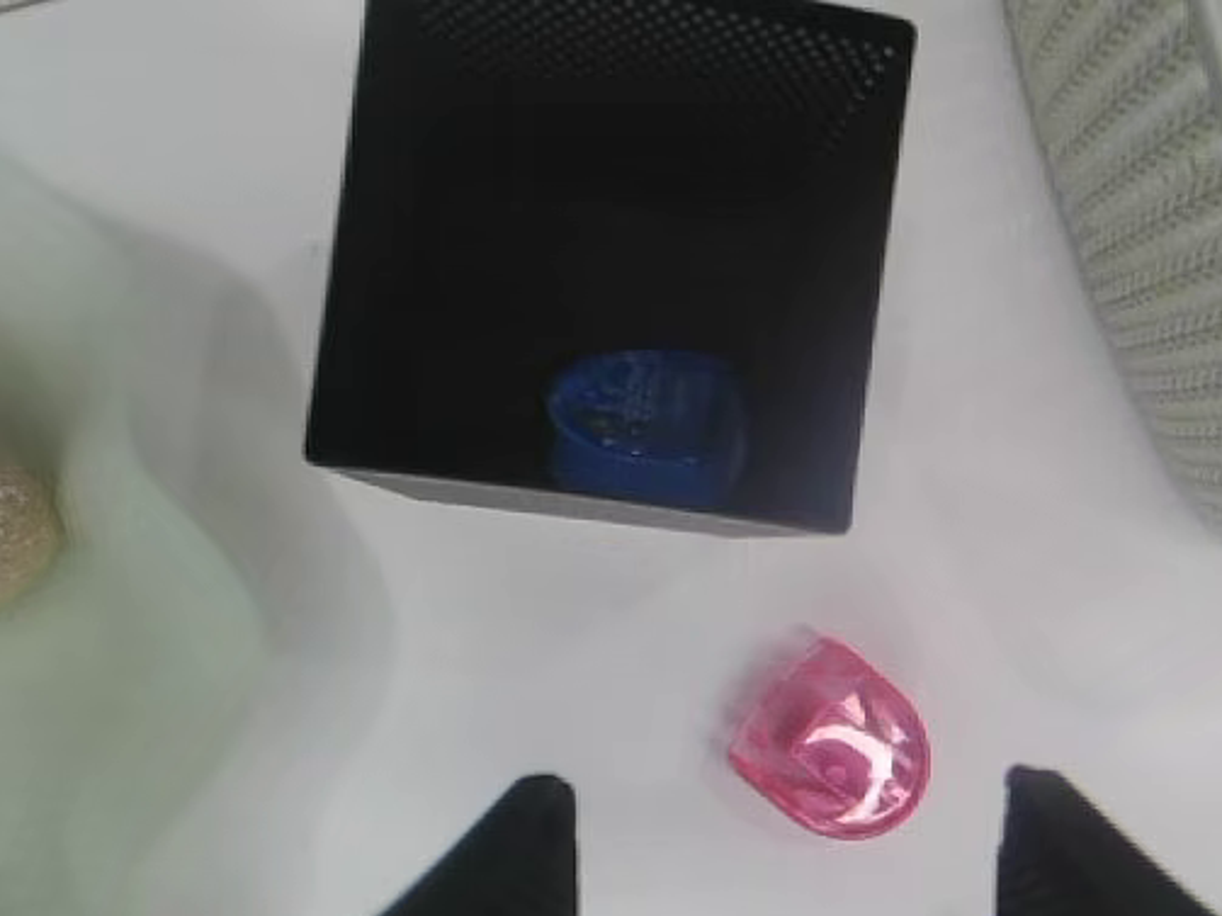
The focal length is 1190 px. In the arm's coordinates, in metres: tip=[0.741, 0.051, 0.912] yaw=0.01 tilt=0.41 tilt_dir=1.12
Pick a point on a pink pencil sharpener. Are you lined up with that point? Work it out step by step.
Pink pencil sharpener: pixel (829, 737)
Going straight down, the gripper lands at: (657, 687)
Gap right in the image ≈ 0.035 m
Gap up in the image ≈ -0.008 m
Image right, in the arm's axes = (cos(yaw), sin(yaw)) = (cos(0.01), sin(0.01)) = (1.000, 0.010)
Image up, in the arm's axes = (-sin(yaw), cos(yaw)) = (-0.010, 1.000)
Move = gap right * image right + gap up * image up = 0.035 * (1.000, 0.010) + (-0.008) * (-0.010, 1.000) = (0.035, -0.008) m
New position = tip + move = (0.741, 0.051) + (0.035, -0.008) = (0.776, 0.043) m
Distance to move = sqrt(0.035^2 + (-0.008)^2) = 0.036 m
Lined up (within 0.02 m)? 0.036 >= 0.02, so no
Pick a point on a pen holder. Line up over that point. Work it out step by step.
Pen holder: pixel (613, 256)
Going straight down, the gripper lands at: (657, 687)
Gap right in the image ≈ -0.011 m
Gap up in the image ≈ 0.093 m
Image right, in the arm's axes = (cos(yaw), sin(yaw)) = (cos(0.01), sin(0.01)) = (1.000, 0.010)
Image up, in the arm's axes = (-sin(yaw), cos(yaw)) = (-0.010, 1.000)
Move = gap right * image right + gap up * image up = -0.011 * (1.000, 0.010) + 0.093 * (-0.010, 1.000) = (-0.012, 0.093) m
New position = tip + move = (0.741, 0.051) + (-0.012, 0.093) = (0.729, 0.144) m
Distance to move = sqrt((-0.012)^2 + 0.093^2) = 0.094 m
Lined up to begin with (within 0.02 m)? 0.094 >= 0.02, so no
